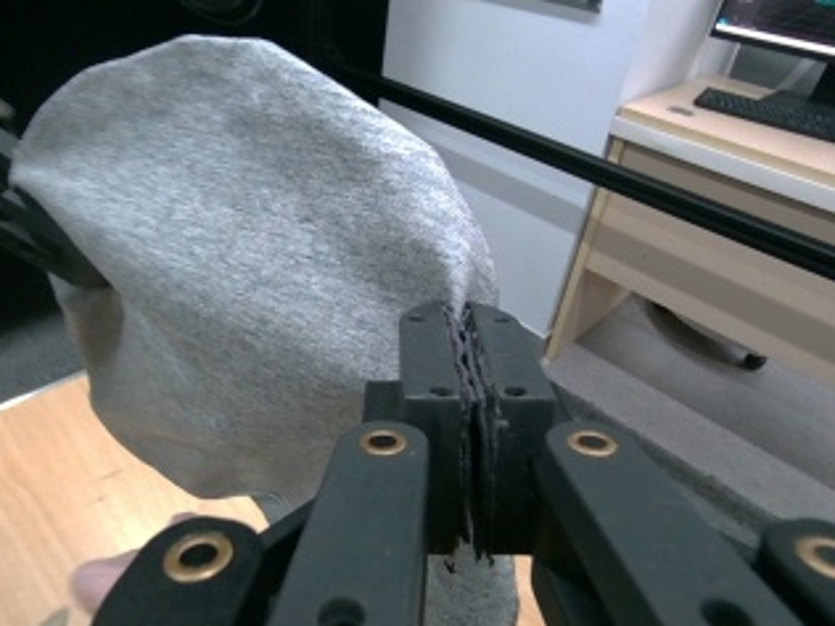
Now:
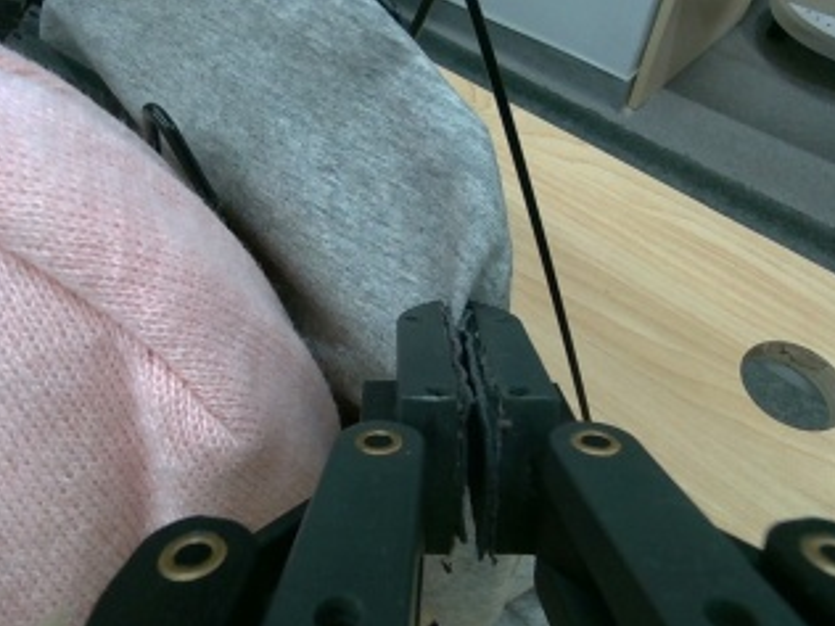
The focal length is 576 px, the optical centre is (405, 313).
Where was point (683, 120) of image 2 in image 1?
[589, 371]
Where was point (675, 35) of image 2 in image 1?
[580, 307]
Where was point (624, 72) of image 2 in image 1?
[542, 331]
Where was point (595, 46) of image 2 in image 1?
[519, 308]
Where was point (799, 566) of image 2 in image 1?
on the gripper
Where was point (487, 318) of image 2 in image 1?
on the gripper
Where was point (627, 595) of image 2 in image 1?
on the gripper
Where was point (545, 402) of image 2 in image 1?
on the gripper
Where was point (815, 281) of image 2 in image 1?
hidden
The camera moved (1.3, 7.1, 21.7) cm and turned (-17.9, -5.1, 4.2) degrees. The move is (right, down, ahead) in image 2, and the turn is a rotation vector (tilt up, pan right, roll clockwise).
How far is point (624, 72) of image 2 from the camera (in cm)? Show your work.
Same point in image 1: (542, 331)
Lens distortion: small
Without the rotation = (542, 331) rotated by (17.9, 5.1, -4.2) degrees = (599, 132)
Parallax in y = 132 - 72 = 60 px
Pixels from centre = 132 - 313 = -181 px
Depth = (focal length * move down - pixels from centre * move ahead) / parallax = (576 * 7.1 - (-181) * 21.7) / 60 = (4089.6 - (-3927.7)) / 60 = 8017.3 / 60 = 133.6 cm
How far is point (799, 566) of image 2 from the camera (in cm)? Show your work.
Same point in image 1: it moves with the camera, so can't triangulate
Depth ≈ 5.4 cm
